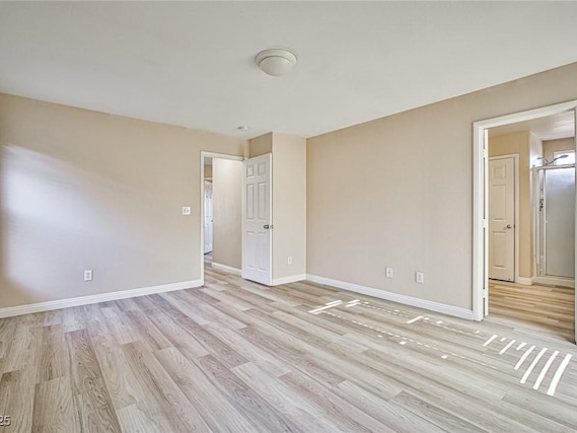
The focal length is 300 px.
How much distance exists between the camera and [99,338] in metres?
2.67

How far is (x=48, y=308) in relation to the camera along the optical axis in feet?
11.1

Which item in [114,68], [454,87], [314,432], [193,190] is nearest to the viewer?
[314,432]

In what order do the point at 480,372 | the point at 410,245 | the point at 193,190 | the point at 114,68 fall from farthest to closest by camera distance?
the point at 193,190 → the point at 410,245 → the point at 114,68 → the point at 480,372

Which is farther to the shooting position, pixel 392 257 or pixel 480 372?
pixel 392 257

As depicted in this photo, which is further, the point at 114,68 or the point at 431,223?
the point at 431,223

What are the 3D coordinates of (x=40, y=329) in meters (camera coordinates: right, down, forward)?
(-2.45, 1.11, 2.86)

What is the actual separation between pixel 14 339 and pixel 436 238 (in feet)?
14.4

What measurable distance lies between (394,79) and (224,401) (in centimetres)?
302

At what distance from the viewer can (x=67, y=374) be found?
206 centimetres

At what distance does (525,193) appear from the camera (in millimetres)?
5032

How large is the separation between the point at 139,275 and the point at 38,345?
5.20ft

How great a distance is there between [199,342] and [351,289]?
8.16ft

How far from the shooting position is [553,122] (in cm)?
429

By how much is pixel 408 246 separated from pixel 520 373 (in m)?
1.78

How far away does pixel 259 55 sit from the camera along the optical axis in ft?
7.88

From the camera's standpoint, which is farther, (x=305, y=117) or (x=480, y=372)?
(x=305, y=117)

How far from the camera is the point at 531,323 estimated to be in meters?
3.13

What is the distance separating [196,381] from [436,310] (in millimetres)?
2777

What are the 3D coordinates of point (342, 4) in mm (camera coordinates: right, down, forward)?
(329, -1305, 1850)

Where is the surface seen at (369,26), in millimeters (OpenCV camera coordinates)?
(558, -1308, 2080)

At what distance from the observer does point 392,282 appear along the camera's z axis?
3.94 meters

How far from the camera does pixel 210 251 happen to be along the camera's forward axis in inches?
342
